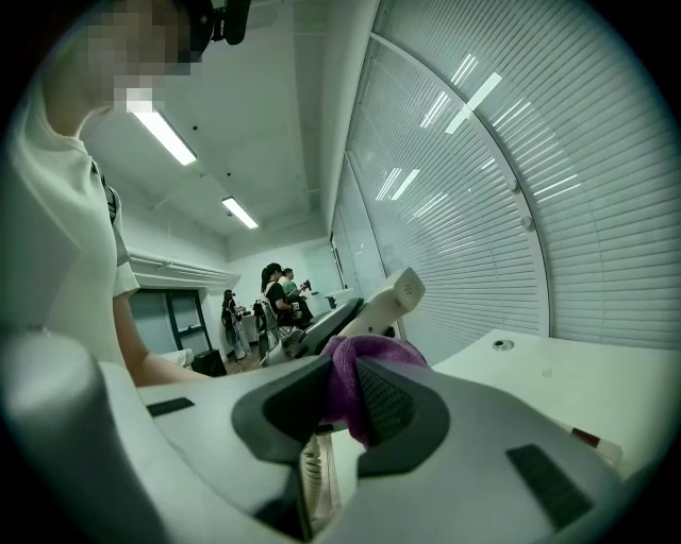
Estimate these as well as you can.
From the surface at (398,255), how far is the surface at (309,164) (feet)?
Approximately 9.5 feet.

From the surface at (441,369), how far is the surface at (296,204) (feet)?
Approximately 15.3 feet.

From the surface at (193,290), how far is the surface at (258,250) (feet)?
Approximately 6.9 feet.

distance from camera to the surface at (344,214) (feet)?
Approximately 7.5 feet.

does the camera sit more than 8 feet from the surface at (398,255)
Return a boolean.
False

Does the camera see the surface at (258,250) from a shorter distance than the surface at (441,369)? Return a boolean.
False

